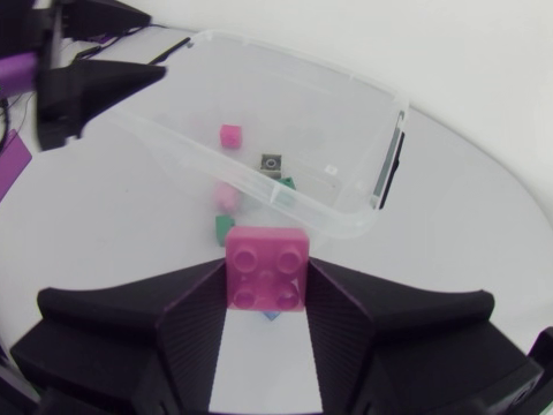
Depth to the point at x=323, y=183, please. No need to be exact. 39 cm
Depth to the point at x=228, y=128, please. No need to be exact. 39 cm
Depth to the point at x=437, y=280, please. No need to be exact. 33 cm
